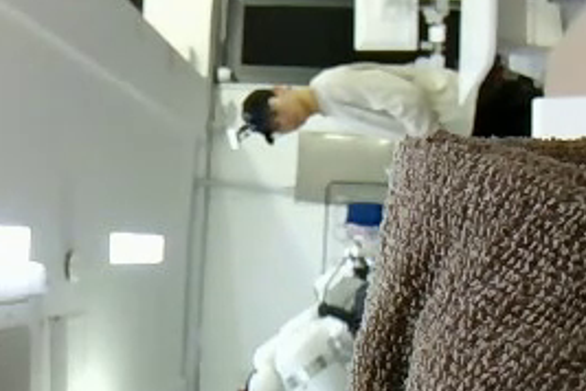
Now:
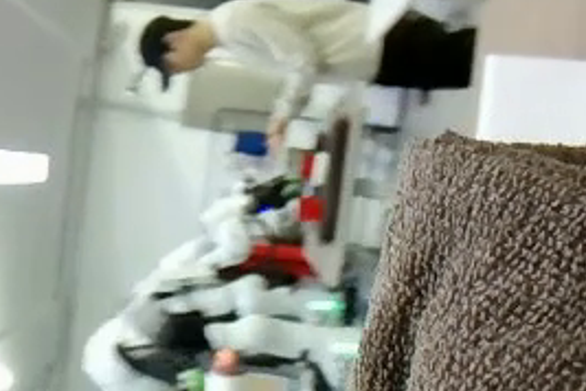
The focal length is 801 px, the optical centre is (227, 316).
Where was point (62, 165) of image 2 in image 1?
[182, 245]
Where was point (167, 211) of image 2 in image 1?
[286, 284]
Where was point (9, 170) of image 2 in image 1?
[132, 251]
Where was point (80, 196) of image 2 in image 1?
[200, 274]
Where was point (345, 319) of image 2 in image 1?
hidden
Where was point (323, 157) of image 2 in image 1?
hidden
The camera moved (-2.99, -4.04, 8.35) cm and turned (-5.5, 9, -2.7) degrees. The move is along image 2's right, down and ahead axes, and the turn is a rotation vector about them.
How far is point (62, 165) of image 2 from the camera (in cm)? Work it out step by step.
Match in image 1: (182, 245)
Lens distortion: small
Corrected for the turn = (182, 245) rotated by (5.5, -9, 2.7) degrees = (57, 159)
Disparity in y = 159 - 165 = -6 px, too small to triangulate
Depth ~ 524.1 cm
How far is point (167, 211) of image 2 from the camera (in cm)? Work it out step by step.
Match in image 1: (286, 284)
Lens distortion: small
Corrected for the turn = (286, 284) rotated by (5.5, -9, 2.7) degrees = (163, 206)
Disparity in y = 206 - 211 = -5 px, too small to triangulate
Depth ~ 540.2 cm
